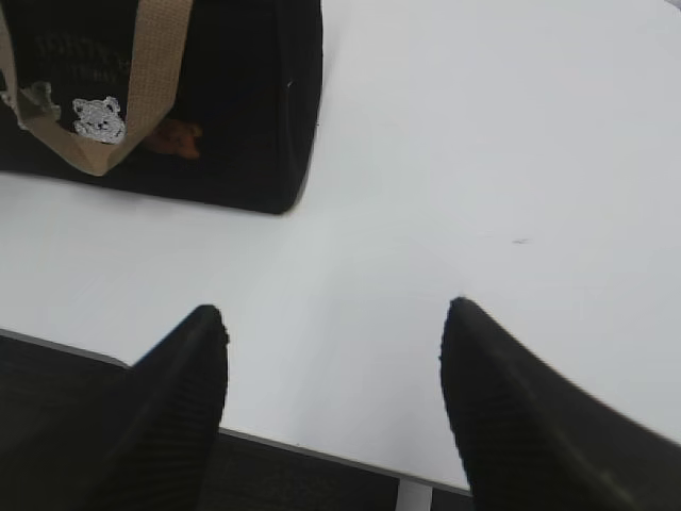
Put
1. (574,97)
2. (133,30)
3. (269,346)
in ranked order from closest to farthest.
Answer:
(133,30) → (269,346) → (574,97)

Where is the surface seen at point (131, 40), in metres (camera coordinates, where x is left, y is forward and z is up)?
(0.120, 0.299, 0.111)

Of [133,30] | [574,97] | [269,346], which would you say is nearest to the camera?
[133,30]

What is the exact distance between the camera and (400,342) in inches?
13.61

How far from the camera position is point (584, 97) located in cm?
47.6

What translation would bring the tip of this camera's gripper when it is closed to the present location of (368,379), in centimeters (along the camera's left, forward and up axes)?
(-1.7, 21.0, -6.5)

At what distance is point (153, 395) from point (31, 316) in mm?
312

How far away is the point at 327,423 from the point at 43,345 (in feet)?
0.62

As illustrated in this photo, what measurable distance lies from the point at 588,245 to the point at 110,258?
0.35 m

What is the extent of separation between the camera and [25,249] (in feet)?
1.20

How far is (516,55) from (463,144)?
13.0cm

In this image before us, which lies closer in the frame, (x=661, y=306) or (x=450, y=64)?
(x=661, y=306)

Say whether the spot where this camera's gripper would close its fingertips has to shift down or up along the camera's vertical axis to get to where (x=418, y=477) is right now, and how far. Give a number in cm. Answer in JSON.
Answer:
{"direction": "down", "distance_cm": 11.4}

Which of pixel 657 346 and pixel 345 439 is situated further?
pixel 657 346

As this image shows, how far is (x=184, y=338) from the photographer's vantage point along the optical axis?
0.10 metres

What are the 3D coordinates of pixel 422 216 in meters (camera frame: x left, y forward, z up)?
(-0.061, 0.399, 0.015)

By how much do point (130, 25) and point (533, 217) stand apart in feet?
1.00

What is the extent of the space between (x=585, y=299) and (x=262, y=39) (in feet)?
0.91

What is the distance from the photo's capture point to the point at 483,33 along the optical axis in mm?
515

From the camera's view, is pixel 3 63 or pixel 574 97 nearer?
pixel 3 63

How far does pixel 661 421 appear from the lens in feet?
1.08

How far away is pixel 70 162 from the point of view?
341mm

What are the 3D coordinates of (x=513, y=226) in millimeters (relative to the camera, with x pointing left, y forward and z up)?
(-130, 399, 8)

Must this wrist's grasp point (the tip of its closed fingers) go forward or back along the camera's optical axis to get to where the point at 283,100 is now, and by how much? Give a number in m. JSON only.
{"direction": "forward", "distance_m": 0.191}

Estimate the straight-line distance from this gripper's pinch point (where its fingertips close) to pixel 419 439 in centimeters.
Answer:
22.2

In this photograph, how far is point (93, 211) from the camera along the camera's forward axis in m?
0.38

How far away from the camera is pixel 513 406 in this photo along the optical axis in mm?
81
